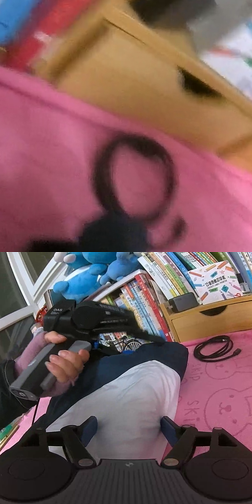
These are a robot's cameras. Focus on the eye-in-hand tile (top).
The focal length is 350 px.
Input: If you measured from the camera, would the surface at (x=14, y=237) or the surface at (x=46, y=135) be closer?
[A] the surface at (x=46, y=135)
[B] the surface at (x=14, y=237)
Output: B
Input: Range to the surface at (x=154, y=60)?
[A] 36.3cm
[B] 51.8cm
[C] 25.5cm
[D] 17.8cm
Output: C
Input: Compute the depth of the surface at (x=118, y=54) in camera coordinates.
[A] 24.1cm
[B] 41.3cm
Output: A
